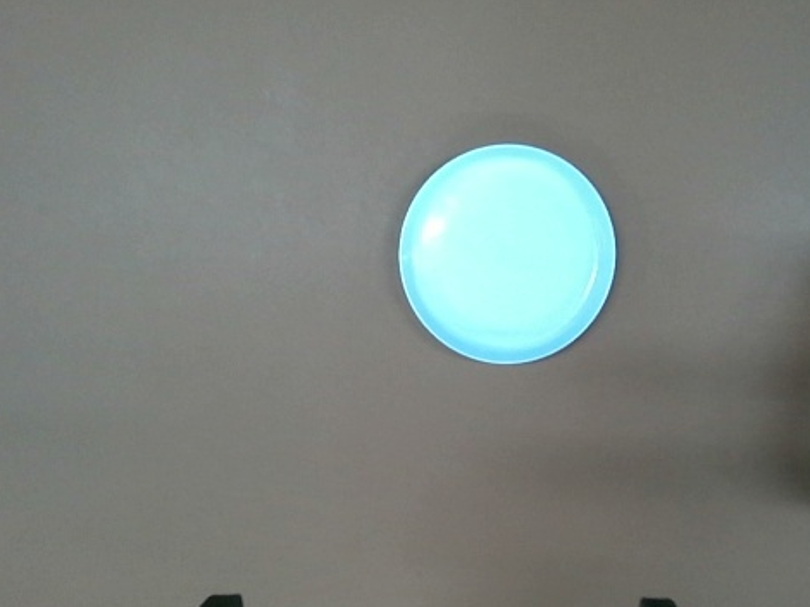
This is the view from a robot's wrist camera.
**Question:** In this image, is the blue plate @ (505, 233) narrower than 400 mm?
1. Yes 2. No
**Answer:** 1

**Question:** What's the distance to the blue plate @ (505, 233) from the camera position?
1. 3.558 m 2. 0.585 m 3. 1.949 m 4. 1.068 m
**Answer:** 2

